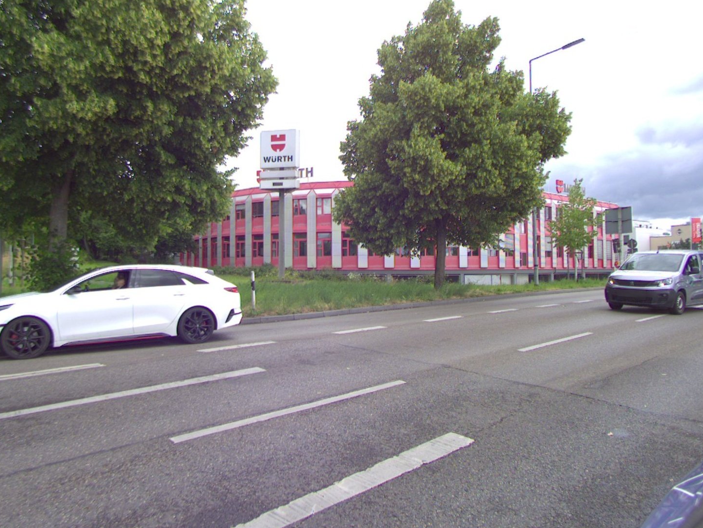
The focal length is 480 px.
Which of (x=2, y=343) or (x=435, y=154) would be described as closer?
(x=2, y=343)

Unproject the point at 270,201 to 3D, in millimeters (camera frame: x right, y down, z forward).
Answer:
(-7077, -5299, 41426)

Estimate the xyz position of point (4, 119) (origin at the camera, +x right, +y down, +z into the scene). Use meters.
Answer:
(-7.52, -3.01, 9.65)

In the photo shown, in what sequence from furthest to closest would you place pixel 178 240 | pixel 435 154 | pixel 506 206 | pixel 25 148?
pixel 178 240 → pixel 506 206 → pixel 435 154 → pixel 25 148

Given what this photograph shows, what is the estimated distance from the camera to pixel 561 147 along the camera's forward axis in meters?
19.8

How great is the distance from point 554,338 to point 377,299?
6980 millimetres

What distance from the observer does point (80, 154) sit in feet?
31.2

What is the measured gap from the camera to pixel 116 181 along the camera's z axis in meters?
10.5

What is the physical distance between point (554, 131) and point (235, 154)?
13117 millimetres

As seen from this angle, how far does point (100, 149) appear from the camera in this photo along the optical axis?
33.5 ft

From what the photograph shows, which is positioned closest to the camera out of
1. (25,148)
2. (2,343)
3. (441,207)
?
(2,343)

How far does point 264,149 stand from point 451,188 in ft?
42.4

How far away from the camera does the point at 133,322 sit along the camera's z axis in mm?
7747

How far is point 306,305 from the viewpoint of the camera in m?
13.5

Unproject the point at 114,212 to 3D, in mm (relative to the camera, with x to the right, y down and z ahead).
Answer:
(-6202, -1296, 12032)

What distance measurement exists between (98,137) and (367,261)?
31.2m

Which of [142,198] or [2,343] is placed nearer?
[2,343]

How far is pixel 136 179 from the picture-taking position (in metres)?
10.8

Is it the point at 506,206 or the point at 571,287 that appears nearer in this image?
the point at 506,206

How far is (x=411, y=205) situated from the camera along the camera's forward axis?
17754 millimetres

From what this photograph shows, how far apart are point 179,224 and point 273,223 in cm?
3025

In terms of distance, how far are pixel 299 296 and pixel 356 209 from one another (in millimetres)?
6385

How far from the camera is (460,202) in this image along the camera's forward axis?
714 inches
